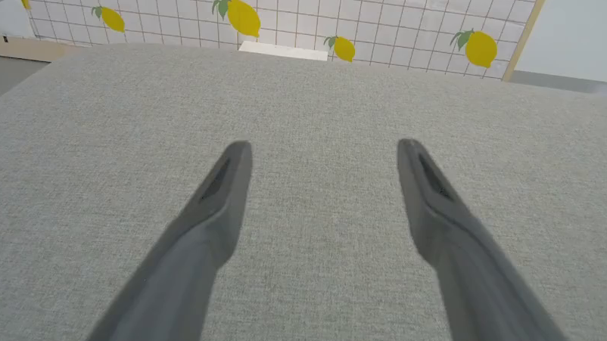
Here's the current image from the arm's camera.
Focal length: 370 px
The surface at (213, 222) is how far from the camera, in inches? Somewhere near 3.3 inches.
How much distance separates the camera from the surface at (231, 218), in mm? Maybe 91 millimetres.
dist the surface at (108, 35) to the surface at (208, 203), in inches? That's roughly 41.7 inches.
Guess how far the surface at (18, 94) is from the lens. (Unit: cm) 34.9 centimetres from the camera.
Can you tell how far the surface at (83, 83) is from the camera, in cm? About 35.8 centimetres.
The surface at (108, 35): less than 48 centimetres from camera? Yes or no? No.
